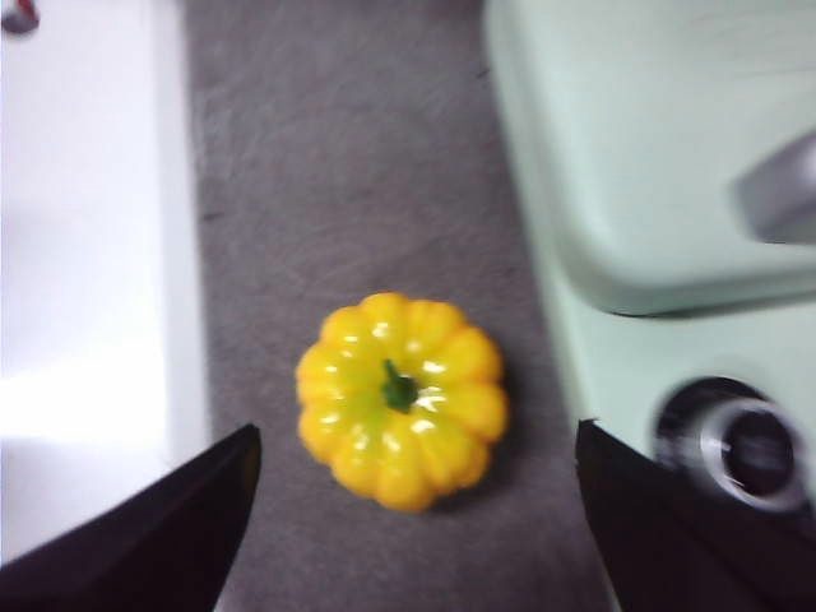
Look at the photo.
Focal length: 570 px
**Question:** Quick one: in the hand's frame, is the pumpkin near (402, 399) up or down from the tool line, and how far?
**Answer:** down: 0.031 metres

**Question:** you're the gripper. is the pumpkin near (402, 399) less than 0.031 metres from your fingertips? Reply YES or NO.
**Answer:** NO

